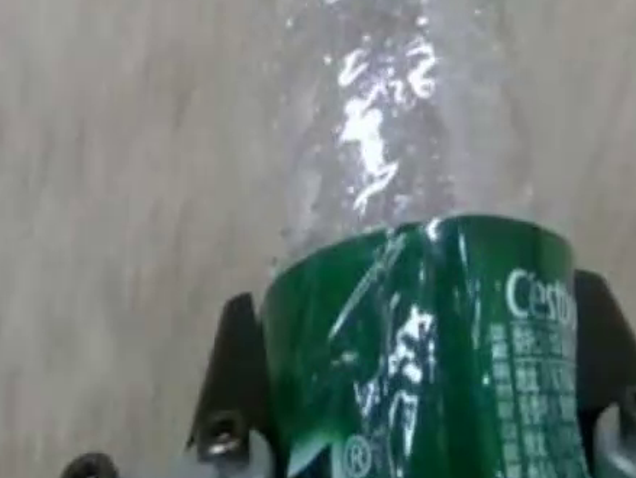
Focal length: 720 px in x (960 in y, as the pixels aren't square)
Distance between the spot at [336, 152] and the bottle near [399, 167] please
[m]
0.010 meters
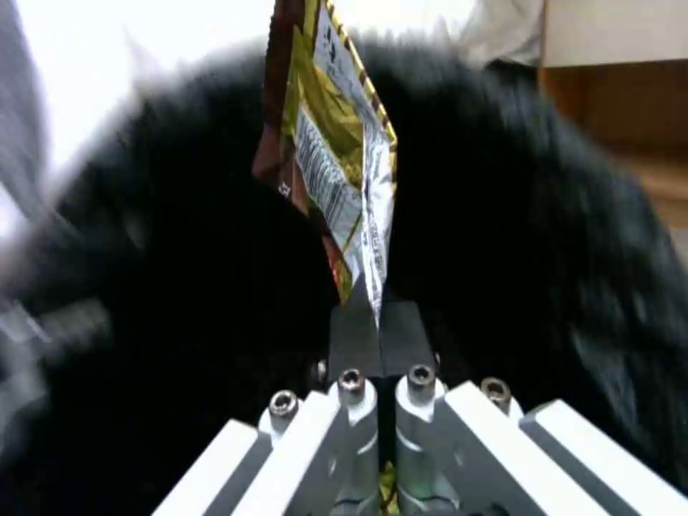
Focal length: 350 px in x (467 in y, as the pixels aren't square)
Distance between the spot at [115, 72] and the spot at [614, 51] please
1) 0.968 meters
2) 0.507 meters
1)
